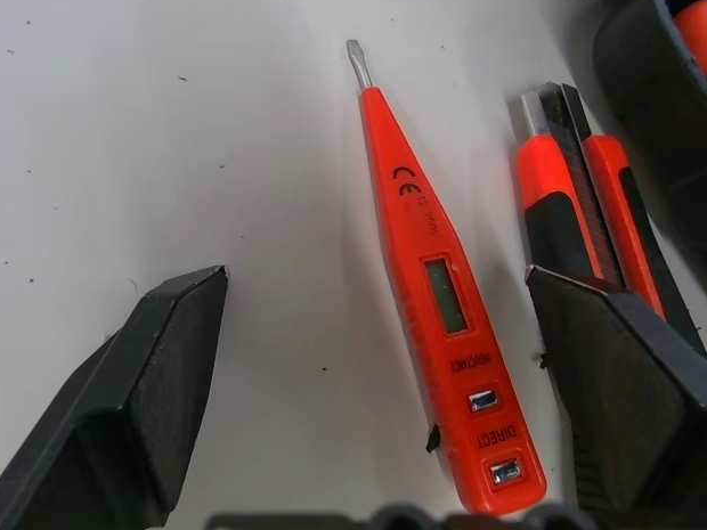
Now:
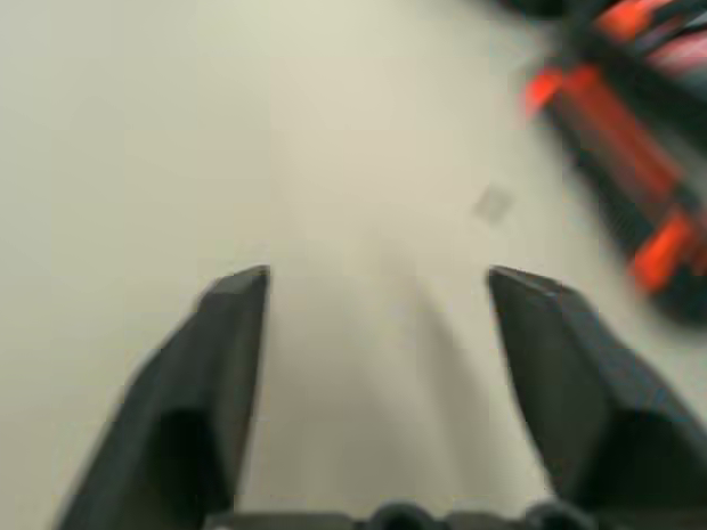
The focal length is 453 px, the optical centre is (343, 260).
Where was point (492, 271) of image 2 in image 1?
on the gripper
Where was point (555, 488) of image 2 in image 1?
on the gripper
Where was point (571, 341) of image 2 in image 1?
on the gripper
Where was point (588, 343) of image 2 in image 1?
on the gripper
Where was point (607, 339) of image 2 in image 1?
on the gripper
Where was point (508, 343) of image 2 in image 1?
on the gripper
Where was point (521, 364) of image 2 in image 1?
on the gripper
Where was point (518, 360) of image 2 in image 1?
on the gripper
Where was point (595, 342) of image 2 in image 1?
on the gripper
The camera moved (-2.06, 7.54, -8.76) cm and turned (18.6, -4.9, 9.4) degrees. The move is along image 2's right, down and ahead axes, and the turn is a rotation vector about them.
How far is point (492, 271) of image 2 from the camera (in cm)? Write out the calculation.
Match in image 1: it moves with the camera, so can't triangulate
Depth ~ 11.3 cm
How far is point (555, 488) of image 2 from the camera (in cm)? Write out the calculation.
Match in image 1: it moves with the camera, so can't triangulate
Depth ~ 7.3 cm
